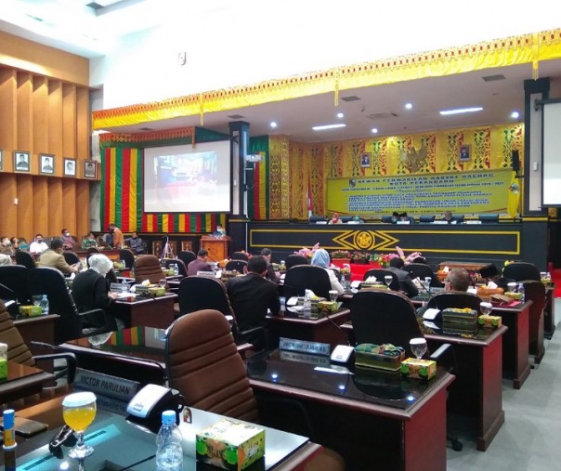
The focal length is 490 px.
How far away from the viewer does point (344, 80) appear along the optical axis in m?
8.24

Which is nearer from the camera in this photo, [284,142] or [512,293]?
[512,293]

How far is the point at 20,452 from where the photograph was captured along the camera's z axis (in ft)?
4.32

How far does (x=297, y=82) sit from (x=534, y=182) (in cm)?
426

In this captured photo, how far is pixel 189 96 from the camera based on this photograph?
33.1ft

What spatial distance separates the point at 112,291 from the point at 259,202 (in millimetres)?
7726

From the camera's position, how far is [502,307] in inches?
151

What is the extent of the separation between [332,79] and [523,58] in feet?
9.49

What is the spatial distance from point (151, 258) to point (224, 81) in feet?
18.2

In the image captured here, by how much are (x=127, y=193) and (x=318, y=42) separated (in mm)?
6714

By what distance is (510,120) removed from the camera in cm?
1121

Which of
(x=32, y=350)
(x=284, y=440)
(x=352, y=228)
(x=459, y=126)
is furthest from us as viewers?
(x=459, y=126)

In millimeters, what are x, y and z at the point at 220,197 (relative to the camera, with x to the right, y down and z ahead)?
(-1361, -865, 11227)

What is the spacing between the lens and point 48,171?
12547mm

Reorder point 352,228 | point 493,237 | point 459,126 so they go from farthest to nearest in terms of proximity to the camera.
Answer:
1. point 459,126
2. point 352,228
3. point 493,237

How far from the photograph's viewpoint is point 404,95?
8.85 meters

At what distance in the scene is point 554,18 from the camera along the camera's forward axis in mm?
6980

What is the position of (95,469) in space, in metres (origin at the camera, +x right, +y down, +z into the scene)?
(-0.46, 0.58, 1.23)

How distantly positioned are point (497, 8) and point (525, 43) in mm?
766

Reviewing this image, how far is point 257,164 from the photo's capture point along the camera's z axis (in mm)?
12398

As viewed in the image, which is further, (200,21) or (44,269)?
(200,21)

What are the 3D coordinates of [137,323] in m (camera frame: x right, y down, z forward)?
(-1.26, 0.78, 4.35)

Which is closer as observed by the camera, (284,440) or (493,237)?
(284,440)
